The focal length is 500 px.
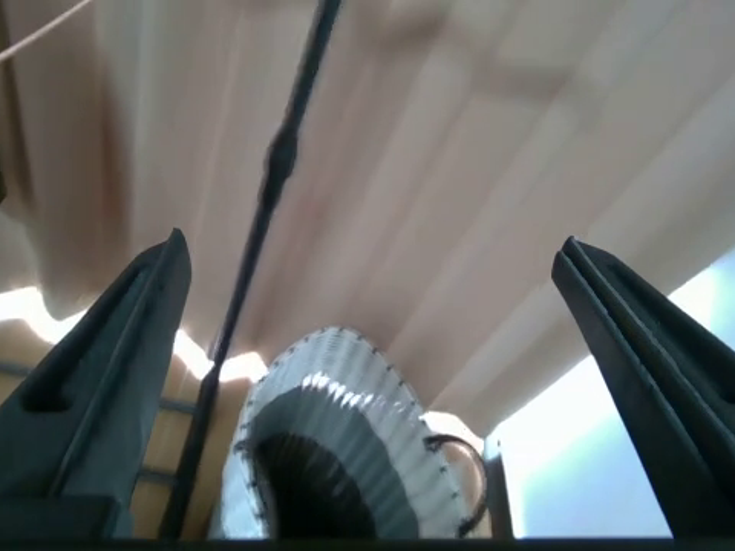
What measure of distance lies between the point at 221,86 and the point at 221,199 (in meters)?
0.214

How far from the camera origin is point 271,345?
116.4 centimetres

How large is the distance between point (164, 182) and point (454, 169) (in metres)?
0.490

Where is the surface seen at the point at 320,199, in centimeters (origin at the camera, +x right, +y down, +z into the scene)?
(-8.0, -12.9, 85.3)

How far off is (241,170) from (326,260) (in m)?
0.243

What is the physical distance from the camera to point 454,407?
55.61 inches

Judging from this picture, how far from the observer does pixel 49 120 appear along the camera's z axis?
781 mm

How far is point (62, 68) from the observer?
0.716 meters

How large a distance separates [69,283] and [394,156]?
794mm

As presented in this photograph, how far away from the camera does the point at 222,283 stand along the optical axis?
1.028 metres

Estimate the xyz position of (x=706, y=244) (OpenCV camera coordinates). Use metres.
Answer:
(0.564, -0.052, 0.855)

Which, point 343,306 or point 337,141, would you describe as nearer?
point 337,141

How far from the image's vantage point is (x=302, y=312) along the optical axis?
1077mm

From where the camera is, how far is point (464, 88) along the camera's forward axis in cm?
71.5

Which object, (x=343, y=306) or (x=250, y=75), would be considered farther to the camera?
(x=343, y=306)

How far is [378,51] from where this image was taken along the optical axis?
2.196 feet

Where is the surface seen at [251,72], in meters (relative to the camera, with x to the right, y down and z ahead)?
(-0.163, -0.286, 0.694)

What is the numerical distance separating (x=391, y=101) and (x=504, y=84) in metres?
0.162

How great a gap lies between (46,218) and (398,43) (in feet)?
2.425

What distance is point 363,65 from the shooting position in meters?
0.683
